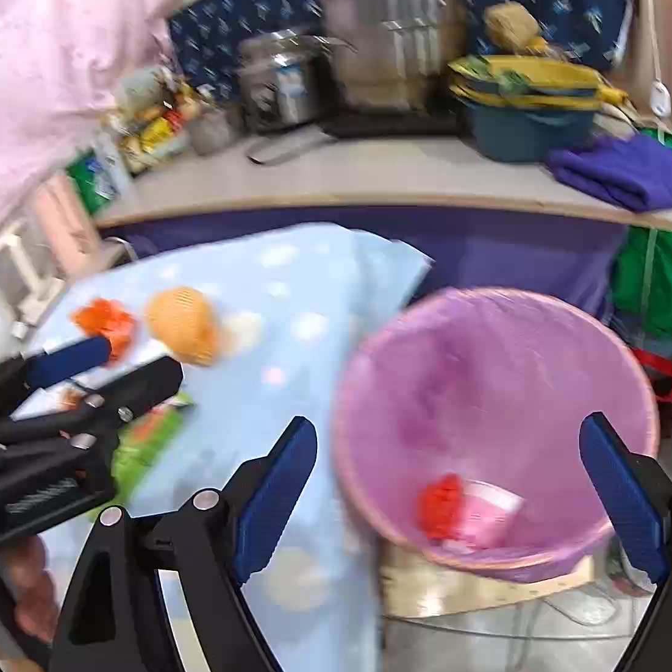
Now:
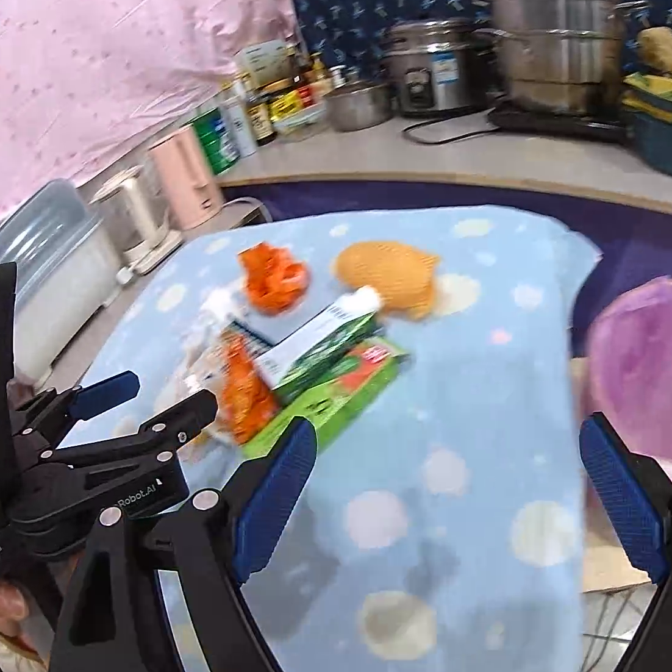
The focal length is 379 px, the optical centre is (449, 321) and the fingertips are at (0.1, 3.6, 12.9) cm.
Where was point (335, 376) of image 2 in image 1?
[132, 428]
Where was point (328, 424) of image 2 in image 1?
[127, 474]
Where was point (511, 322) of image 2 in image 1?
[287, 358]
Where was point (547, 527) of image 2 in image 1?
[299, 572]
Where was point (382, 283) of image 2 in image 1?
[165, 335]
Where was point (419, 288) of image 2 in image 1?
[192, 337]
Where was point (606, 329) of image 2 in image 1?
[364, 358]
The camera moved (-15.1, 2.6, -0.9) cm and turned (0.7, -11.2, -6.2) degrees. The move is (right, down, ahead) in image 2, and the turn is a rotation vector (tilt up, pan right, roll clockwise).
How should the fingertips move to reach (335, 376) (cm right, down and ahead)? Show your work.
In image 1: (132, 428)
Lens distortion: too large to triangulate
Depth by eye ≈ 30.5 cm
Right of the camera ≈ -9.5 cm
Down from the camera ≈ 4.6 cm
From the fingertips = (right, down, depth) − fingertips = (-9.5, 4.6, 30.5) − (0.1, 3.6, 12.9) = (-9.6, 1.0, 17.6) cm
Between the fingers? no
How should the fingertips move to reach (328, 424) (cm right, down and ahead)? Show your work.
In image 1: (127, 474)
Lens distortion: too large to triangulate
Depth by eye ≈ 27.8 cm
Right of the camera ≈ -9.4 cm
Down from the camera ≈ 8.0 cm
From the fingertips = (right, down, depth) − fingertips = (-9.4, 8.0, 27.8) − (0.1, 3.6, 12.9) = (-9.5, 4.4, 14.9) cm
Between the fingers? no
